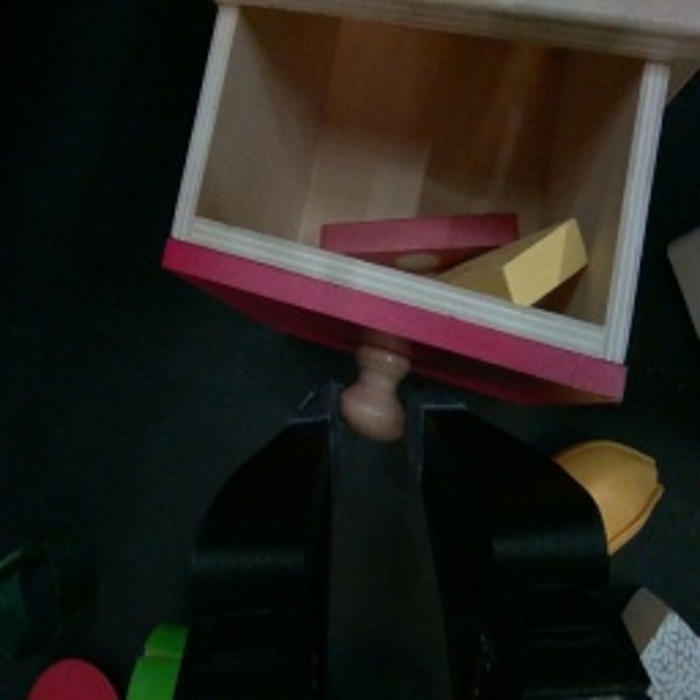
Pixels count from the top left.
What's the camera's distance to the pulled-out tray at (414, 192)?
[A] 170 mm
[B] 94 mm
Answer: A
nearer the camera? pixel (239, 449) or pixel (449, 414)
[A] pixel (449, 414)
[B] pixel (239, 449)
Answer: A
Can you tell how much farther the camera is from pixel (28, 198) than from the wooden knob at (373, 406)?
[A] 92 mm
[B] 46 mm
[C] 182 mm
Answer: A
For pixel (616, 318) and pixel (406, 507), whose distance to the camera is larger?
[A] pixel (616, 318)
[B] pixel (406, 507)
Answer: B
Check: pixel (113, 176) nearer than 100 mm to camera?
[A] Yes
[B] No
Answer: B
